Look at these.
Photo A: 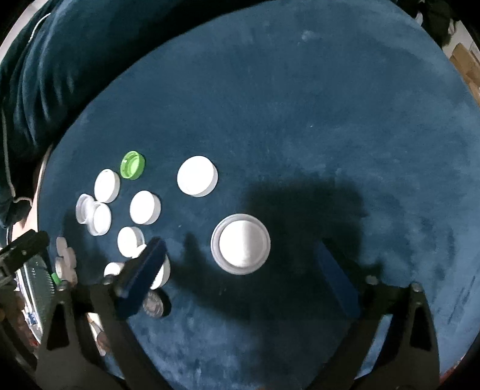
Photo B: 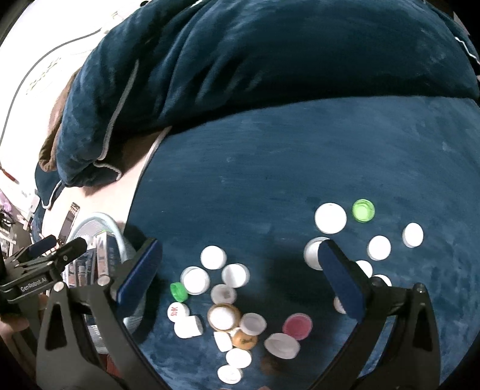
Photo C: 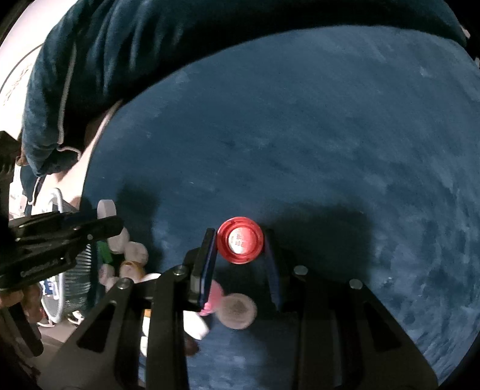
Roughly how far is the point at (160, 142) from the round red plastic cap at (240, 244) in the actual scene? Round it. about 19cm
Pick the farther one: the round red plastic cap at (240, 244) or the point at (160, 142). the point at (160, 142)
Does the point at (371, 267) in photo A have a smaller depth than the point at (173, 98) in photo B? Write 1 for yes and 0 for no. 1
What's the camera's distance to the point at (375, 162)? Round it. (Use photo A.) about 12cm
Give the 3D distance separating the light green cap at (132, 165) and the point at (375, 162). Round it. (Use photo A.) about 23cm
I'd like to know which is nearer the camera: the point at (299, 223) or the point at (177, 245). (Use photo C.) the point at (299, 223)
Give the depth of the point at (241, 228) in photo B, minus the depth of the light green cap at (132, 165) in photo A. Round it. 8cm
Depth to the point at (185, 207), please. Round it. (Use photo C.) about 18cm
